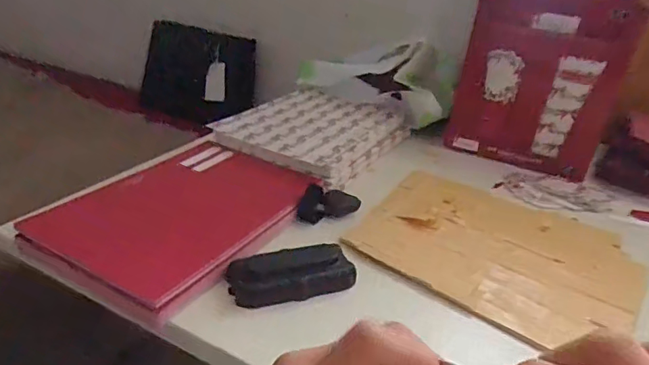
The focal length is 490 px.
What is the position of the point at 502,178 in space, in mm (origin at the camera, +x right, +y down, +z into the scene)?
(241, -5, 665)

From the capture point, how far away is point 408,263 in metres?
0.471

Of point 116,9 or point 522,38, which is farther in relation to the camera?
point 116,9

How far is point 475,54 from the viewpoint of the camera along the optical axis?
69.4 cm

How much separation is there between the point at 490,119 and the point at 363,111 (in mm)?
187

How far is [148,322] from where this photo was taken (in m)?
0.375

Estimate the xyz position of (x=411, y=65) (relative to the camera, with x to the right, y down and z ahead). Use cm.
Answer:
(12.4, -16.7, 70.5)

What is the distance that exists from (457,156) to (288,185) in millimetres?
271

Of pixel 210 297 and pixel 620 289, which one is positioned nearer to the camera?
pixel 210 297

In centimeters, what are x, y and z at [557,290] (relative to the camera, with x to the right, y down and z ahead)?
(21.3, 9.9, 45.1)

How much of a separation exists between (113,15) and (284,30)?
393 millimetres

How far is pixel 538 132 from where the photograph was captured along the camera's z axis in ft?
2.270

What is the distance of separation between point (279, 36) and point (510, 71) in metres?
0.698

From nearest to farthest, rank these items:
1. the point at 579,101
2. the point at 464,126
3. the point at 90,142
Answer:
1. the point at 579,101
2. the point at 464,126
3. the point at 90,142

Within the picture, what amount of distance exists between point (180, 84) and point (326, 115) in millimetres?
516

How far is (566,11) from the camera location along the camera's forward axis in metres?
0.634

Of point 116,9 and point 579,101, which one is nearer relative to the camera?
point 579,101

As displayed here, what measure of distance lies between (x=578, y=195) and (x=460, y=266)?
0.865 ft

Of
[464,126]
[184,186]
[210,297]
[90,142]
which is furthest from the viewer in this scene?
[90,142]

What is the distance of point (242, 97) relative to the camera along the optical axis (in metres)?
1.119

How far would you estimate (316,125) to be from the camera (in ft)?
2.239

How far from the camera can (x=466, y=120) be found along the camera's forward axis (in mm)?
727

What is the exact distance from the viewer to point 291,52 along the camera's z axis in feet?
4.156
